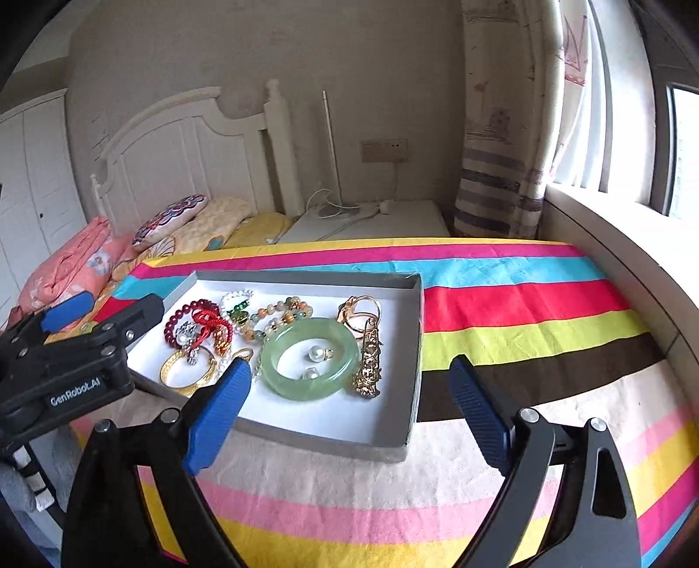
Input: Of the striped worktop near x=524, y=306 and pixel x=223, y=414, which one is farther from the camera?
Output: The striped worktop near x=524, y=306.
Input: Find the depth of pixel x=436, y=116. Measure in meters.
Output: About 0.80 meters.
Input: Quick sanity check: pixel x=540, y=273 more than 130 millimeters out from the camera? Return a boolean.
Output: True
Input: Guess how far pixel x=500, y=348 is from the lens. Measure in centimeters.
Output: About 20 centimeters.
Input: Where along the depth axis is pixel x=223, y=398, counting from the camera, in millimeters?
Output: About 83 millimeters.
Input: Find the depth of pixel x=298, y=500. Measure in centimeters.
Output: About 12 centimeters.
